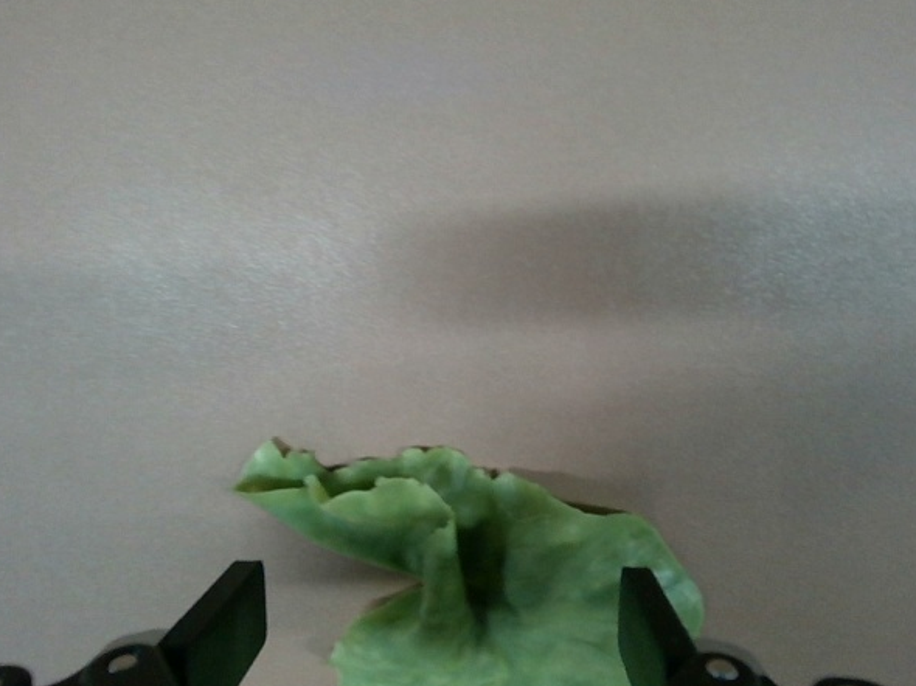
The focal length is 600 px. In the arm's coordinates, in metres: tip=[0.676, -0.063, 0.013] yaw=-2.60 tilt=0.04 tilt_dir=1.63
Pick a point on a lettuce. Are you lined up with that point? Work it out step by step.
Lettuce: pixel (525, 626)
Spot straight below the gripper: (444, 591)
Gap right in the image ≈ 0.023 m
Gap up in the image ≈ -0.014 m
Image right, in the arm's axes = (cos(yaw), sin(yaw)) = (cos(-2.60), sin(-2.60)) = (-0.857, -0.516)
Image up, in the arm's axes = (-sin(yaw), cos(yaw)) = (0.516, -0.857)
Move = gap right × image right + gap up × image up = 0.023 × (-0.857, -0.516) + (-0.014) × (0.516, -0.857) = (-0.027, 0.000) m
Target = tip + move = (0.676, -0.063) + (-0.027, 0.000) = (0.649, -0.063) m
Length of the move = √((-0.027)² + 0.000²) = 0.027 m
Lined up (within 0.02 m)? 0.027 ≥ 0.02, so no
